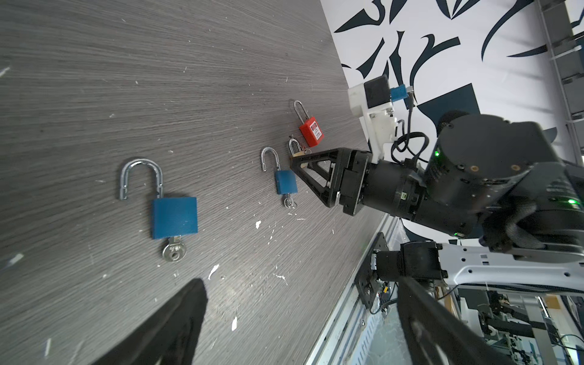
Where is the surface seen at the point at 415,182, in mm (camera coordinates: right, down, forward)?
(125, 7, 219)

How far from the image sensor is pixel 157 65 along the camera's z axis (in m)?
0.225

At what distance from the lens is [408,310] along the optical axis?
0.076m

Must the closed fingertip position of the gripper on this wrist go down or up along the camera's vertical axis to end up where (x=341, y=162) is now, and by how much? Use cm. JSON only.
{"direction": "up", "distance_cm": 6.4}

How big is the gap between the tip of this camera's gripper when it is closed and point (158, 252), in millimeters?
161

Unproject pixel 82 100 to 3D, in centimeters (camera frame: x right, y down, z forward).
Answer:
(-18.4, -5.8, 17.2)

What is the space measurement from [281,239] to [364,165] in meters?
0.163

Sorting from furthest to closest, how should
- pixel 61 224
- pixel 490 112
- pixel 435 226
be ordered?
pixel 490 112, pixel 435 226, pixel 61 224

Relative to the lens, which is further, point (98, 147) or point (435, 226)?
point (435, 226)

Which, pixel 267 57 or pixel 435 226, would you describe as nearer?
pixel 435 226

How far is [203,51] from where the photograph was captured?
27.4 centimetres

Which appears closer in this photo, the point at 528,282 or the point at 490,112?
the point at 528,282

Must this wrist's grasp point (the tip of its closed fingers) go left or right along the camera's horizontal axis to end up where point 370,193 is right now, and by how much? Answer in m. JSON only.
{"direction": "right", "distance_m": 0.083}

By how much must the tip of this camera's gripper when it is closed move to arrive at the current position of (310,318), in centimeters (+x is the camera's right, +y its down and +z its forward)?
(1.9, 15.6, 22.0)

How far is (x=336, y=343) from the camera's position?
13.50 inches

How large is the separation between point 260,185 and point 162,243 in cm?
13.7

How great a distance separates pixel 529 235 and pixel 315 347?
291mm

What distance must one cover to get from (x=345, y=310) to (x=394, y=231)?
36.1 centimetres

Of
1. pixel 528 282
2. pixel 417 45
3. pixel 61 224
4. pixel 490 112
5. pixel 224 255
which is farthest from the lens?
pixel 417 45

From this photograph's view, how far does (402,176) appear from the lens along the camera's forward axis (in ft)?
0.737

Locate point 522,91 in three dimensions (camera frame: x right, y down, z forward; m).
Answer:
(0.550, -0.192, 0.501)

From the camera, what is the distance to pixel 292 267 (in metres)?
0.309

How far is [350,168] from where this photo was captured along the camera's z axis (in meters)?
0.233

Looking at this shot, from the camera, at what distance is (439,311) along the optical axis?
6.6cm

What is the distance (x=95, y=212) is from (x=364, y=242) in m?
0.487

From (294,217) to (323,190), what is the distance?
10.0 centimetres

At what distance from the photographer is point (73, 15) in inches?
7.10
